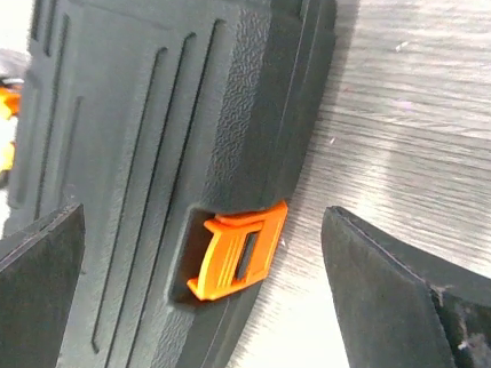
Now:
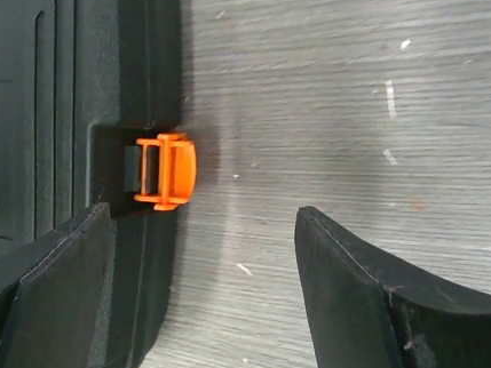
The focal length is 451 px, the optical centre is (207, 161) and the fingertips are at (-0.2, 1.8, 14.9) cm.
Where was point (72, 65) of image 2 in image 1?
[186, 129]
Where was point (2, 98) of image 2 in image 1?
[101, 126]
